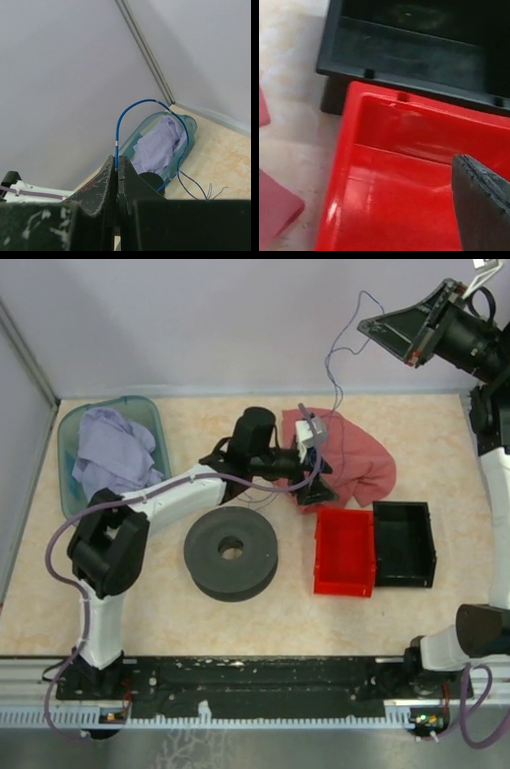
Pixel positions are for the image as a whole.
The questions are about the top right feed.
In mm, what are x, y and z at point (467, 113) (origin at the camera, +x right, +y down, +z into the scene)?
(53, -8, 283)

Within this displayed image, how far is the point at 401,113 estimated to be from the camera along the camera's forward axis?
0.937ft

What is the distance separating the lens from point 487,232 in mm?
112

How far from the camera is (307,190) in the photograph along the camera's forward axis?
0.316 metres

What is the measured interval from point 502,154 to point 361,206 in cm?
11.1

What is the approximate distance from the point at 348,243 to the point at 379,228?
0.086ft

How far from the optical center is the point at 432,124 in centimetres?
29.3

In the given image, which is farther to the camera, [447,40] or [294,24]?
[447,40]

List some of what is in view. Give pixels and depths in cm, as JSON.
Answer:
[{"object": "red bin", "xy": [440, 121], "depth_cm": 28.8}]

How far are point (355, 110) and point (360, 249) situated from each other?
0.106 meters

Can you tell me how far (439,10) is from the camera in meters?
0.370

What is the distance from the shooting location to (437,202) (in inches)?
13.21

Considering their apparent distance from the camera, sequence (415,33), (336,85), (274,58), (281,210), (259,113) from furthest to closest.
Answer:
(415,33) → (274,58) → (259,113) → (336,85) → (281,210)

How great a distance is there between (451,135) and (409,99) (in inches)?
1.85

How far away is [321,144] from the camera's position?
1.094 ft

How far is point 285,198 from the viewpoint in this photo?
0.916 ft

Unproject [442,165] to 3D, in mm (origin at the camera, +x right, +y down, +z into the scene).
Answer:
(46, 32, 349)

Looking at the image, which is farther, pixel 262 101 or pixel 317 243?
pixel 262 101
